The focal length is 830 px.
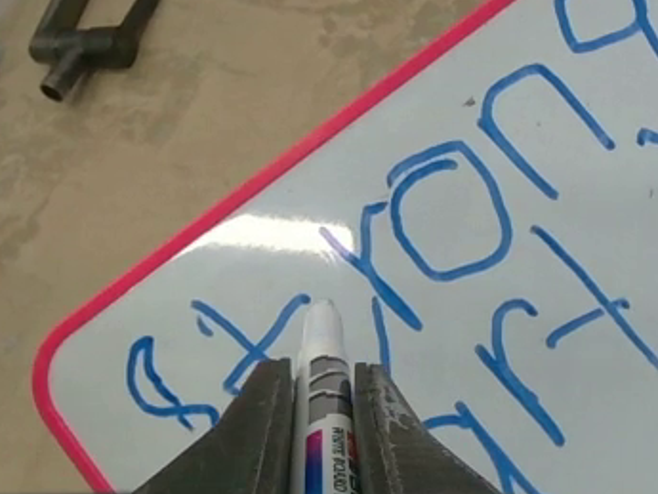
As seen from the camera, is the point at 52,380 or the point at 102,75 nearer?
the point at 52,380

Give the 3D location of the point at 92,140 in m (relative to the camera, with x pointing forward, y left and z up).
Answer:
(0.596, 0.170, 0.077)

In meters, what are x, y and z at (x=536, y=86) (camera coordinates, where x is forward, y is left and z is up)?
(0.282, -0.071, 0.055)

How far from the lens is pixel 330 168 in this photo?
0.941ft

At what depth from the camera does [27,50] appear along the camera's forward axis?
0.676 meters

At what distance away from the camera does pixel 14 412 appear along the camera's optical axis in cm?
51.3

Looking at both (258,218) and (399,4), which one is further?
(399,4)

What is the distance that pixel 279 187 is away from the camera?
28.8 centimetres

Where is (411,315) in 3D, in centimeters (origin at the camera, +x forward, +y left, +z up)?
(28.5, -2.8, -2.4)

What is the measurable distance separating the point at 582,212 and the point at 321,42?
31.4 centimetres

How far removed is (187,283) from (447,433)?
0.104m

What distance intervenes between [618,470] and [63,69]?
1.582 feet

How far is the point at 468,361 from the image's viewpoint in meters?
0.284

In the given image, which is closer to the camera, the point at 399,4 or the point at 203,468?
the point at 203,468

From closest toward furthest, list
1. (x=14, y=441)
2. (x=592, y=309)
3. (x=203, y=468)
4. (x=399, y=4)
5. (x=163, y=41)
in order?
1. (x=203, y=468)
2. (x=592, y=309)
3. (x=14, y=441)
4. (x=399, y=4)
5. (x=163, y=41)

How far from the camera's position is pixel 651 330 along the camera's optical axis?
11.00 inches

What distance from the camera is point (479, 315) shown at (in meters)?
0.284

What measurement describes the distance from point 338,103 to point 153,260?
259mm

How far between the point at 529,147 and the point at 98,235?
0.351 meters

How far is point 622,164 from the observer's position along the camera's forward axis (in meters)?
0.280

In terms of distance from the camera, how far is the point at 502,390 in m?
0.283

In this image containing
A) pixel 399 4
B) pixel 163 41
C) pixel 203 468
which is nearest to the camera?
pixel 203 468

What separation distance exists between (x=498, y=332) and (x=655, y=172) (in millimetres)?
76
